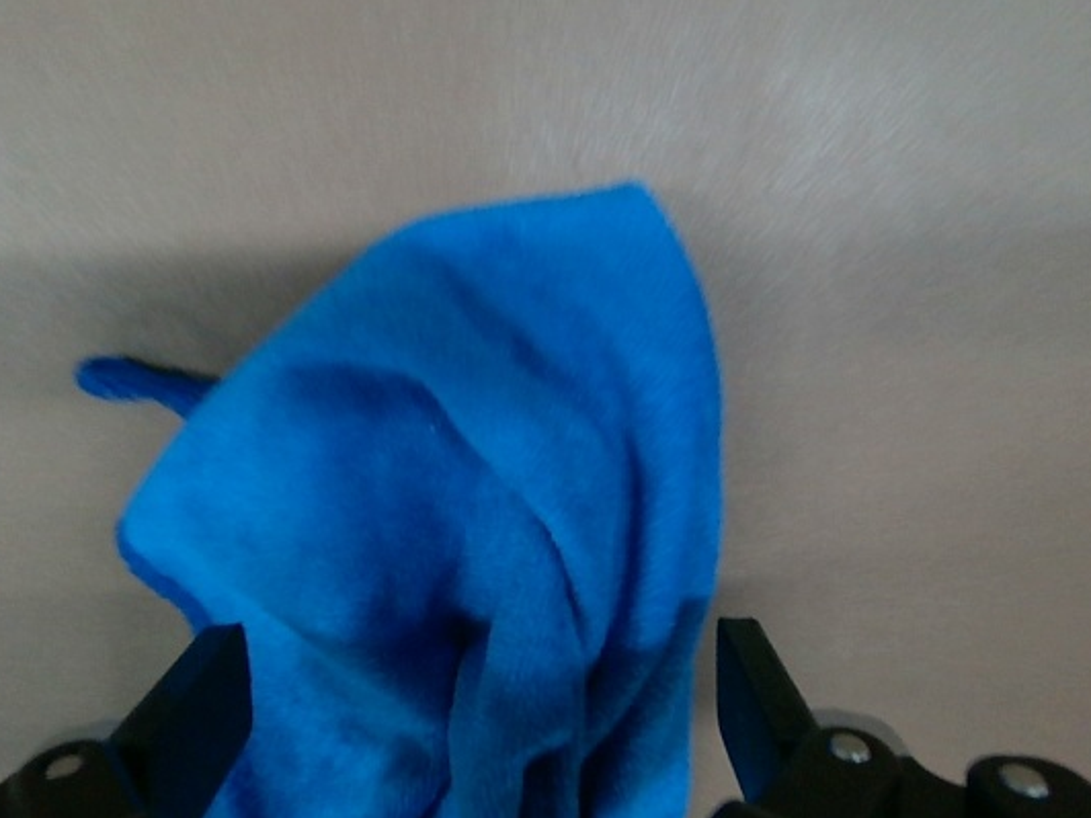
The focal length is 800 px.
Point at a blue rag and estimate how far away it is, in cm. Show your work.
Position in the image: (446, 497)
Edges: (159, 591), (718, 498)
Span in the image = sqrt((718 - 159)^2 + (591 - 498)^2) = 567 px
Physical span: about 11.0 cm
Distance = focal length * physical span / span in the image = 800 * 11.0 / 567 = 15.5 cm
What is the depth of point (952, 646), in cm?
17.1
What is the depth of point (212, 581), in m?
0.149
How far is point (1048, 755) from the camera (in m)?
0.176
